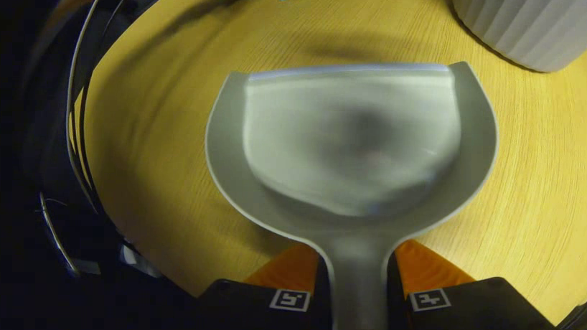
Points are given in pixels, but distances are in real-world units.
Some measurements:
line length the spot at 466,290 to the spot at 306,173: 12.9 centimetres
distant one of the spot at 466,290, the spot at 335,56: the spot at 335,56
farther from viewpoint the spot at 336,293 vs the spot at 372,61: the spot at 372,61
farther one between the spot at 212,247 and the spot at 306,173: the spot at 212,247
